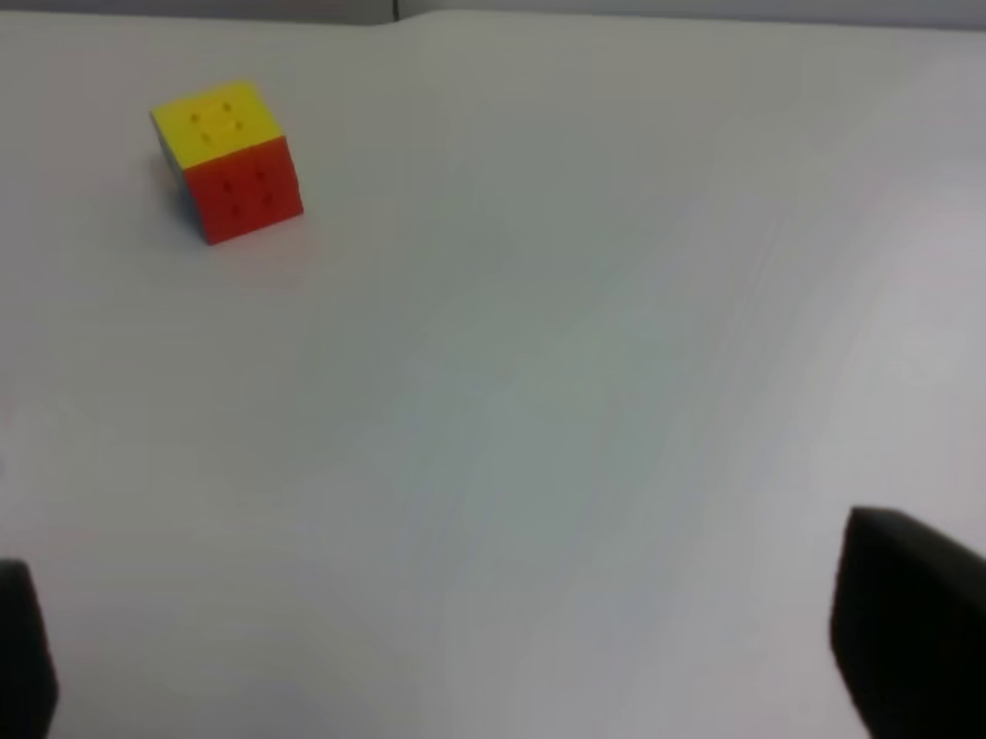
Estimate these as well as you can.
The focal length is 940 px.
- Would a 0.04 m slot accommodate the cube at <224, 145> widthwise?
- No.
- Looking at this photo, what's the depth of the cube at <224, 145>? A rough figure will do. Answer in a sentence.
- The camera depth at the cube at <224, 145> is 0.46 m.
